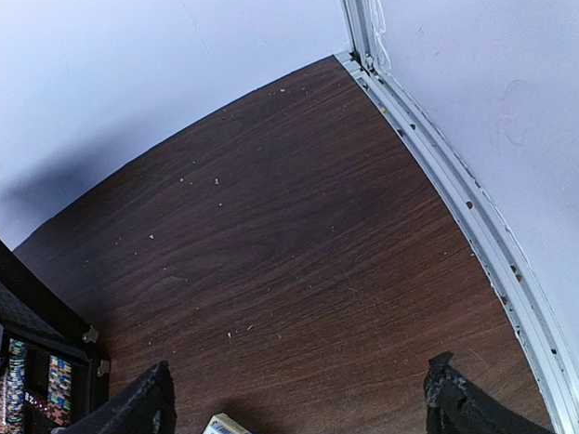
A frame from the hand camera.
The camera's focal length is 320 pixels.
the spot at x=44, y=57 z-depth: 28 cm.
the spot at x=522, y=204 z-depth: 25 cm.
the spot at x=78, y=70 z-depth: 32 cm.
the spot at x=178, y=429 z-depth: 27 cm.
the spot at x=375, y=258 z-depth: 29 cm.
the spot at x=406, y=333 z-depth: 25 cm.
